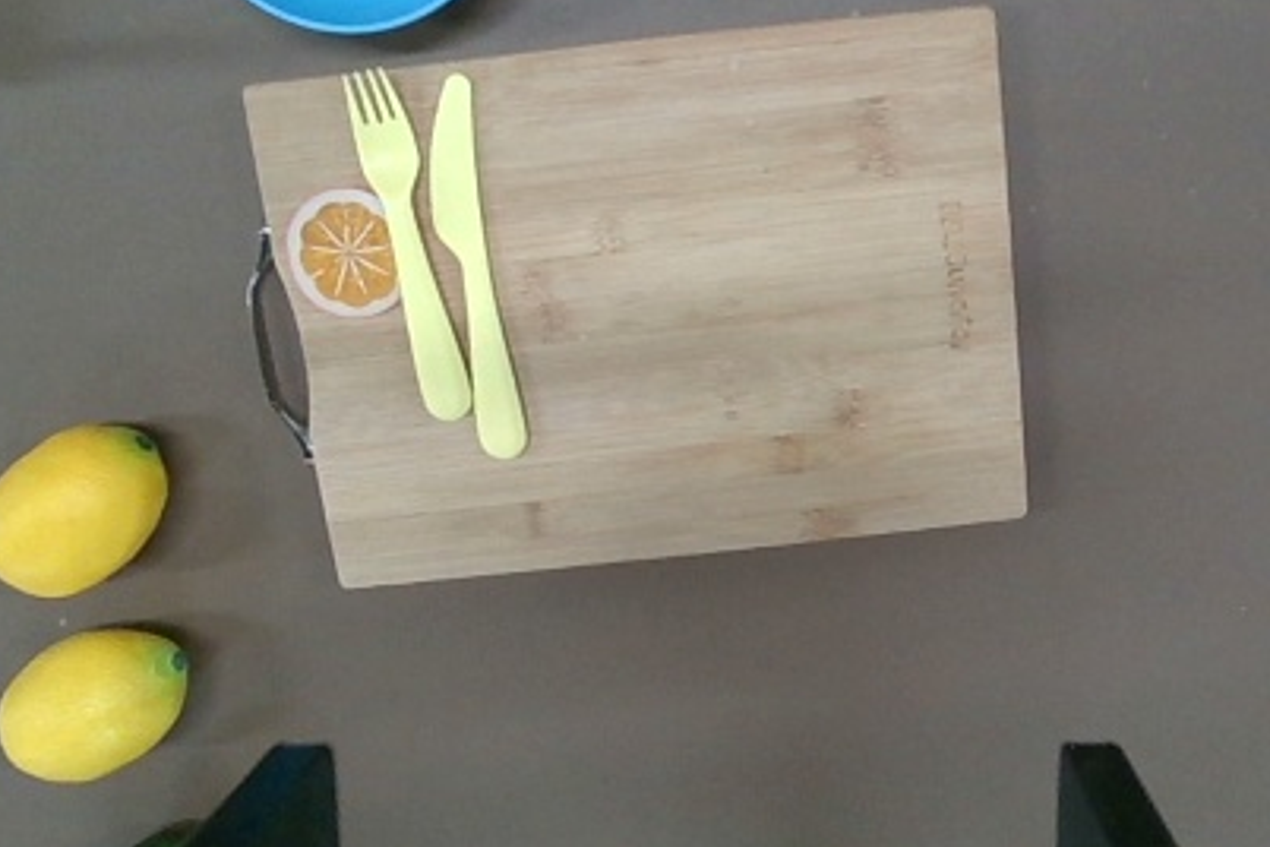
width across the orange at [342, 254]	4.7 centimetres
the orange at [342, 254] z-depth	54.0 centimetres
